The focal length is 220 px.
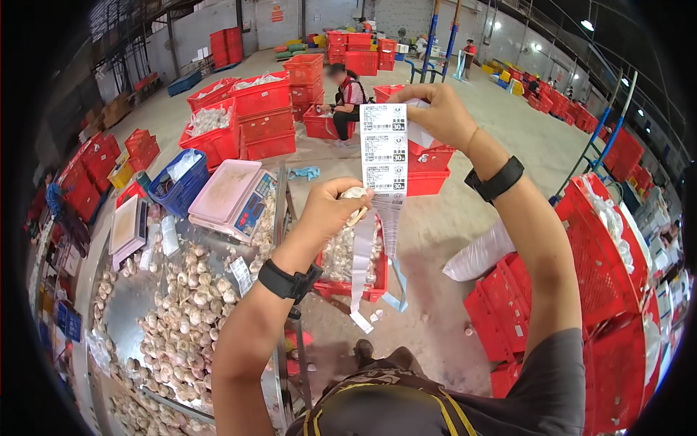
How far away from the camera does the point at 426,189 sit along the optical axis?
2.03 metres

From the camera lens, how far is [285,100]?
196.4 centimetres

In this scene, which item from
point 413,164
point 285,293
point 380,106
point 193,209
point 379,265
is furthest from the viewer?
point 413,164

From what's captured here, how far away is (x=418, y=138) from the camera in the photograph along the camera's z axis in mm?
298

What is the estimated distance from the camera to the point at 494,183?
0.24 m

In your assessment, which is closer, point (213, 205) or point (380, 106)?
point (380, 106)

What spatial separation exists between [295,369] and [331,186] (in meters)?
1.36

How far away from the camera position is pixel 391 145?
0.932 ft

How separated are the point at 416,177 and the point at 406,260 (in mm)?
722

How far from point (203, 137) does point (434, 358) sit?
2.13m

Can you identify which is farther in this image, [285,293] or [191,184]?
[191,184]

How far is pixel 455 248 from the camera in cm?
186.9

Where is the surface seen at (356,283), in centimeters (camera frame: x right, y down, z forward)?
(-1.9, 29.4, 99.6)

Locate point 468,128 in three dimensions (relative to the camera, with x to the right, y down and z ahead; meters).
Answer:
(0.129, -0.109, 0.231)

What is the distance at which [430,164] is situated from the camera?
183.5 cm

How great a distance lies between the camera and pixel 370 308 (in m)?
1.43

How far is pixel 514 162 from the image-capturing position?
21.6cm

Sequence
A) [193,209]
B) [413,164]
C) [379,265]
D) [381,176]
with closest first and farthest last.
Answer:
[381,176] < [193,209] < [379,265] < [413,164]

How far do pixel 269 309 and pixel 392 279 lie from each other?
144.2cm

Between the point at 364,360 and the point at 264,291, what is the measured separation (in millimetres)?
1250

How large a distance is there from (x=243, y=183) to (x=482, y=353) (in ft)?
5.86

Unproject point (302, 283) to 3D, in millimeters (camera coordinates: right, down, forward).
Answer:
(-74, 81, 268)

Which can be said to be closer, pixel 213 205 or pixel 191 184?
pixel 213 205
